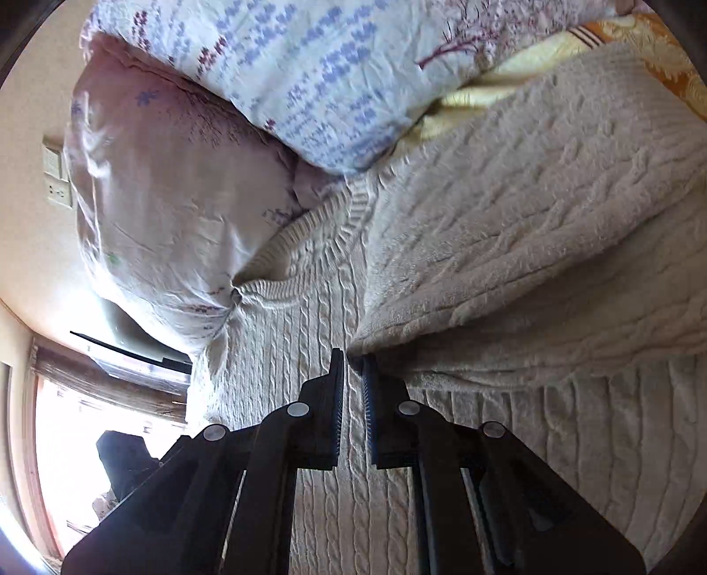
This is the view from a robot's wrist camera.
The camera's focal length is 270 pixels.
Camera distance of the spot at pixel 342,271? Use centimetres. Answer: 20.3 centimetres
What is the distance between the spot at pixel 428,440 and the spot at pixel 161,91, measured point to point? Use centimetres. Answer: 34.9 centimetres
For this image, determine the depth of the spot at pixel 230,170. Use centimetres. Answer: 24.1 centimetres
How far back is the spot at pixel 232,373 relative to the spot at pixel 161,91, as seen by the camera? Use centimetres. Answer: 14.8 centimetres
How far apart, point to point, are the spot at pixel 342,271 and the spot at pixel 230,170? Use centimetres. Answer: 16.4 centimetres
